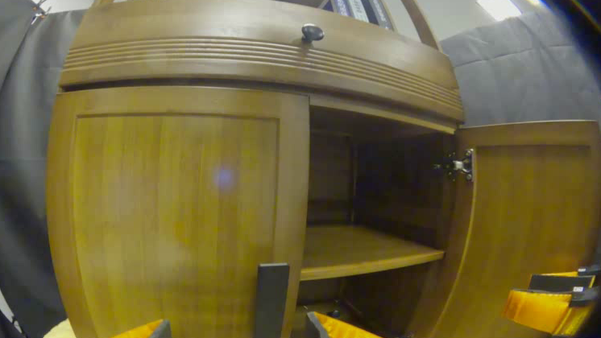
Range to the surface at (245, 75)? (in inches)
10
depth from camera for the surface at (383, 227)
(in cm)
57
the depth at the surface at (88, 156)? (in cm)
19
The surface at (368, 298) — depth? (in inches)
22
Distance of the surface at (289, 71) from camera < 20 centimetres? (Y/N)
N
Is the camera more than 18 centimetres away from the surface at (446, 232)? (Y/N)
Y
